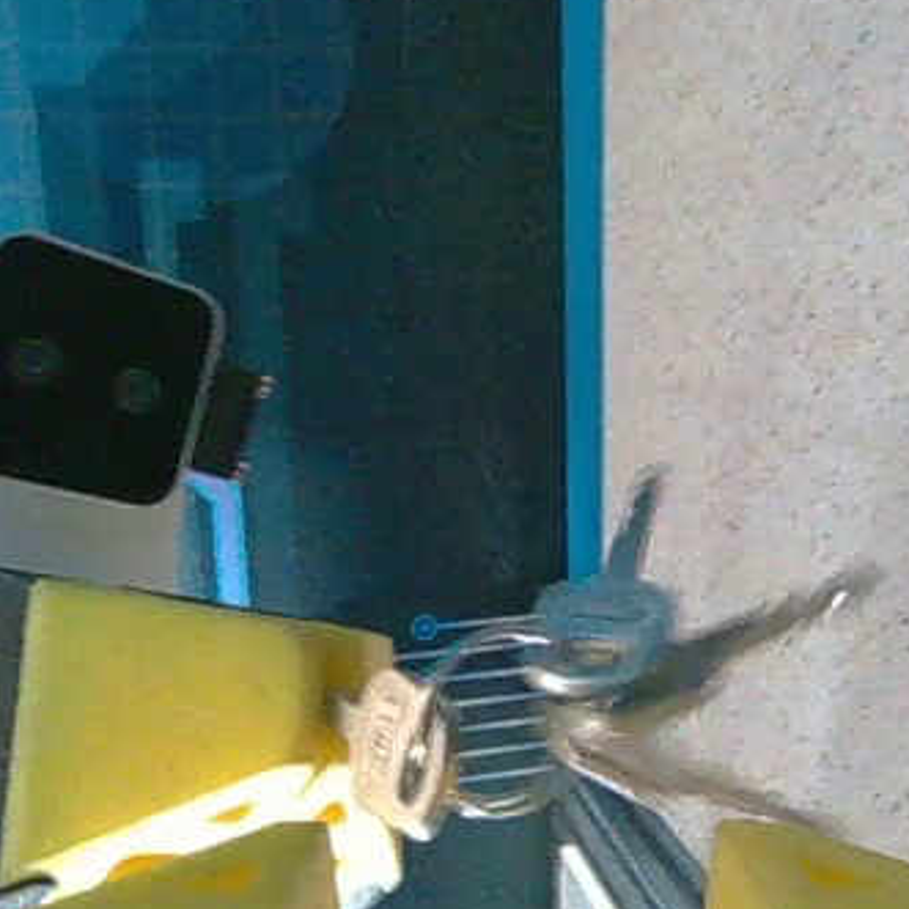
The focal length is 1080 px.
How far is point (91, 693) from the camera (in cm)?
11.9
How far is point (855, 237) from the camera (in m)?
0.348
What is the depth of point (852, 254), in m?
0.350
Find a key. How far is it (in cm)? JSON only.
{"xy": [396, 726], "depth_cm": 10.6}
